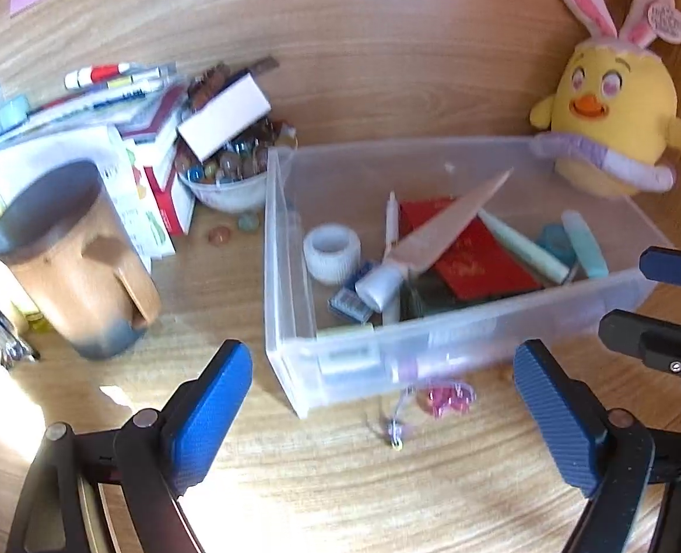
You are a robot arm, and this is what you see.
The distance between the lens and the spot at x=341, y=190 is 27.1 cm.
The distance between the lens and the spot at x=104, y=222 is 17.6 cm.
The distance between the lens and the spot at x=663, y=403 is 16.3 cm.
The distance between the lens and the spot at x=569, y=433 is 6.6 cm.
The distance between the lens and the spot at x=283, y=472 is 17.3 cm.
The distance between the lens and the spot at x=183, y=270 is 27.6 cm.
